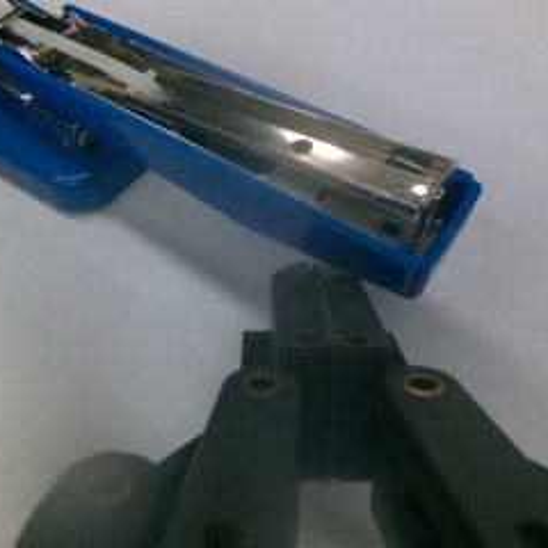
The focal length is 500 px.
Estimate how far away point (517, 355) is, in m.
0.111
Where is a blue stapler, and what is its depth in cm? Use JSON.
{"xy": [67, 99], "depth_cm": 11.3}
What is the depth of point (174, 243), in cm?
12.7
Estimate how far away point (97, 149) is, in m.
0.128
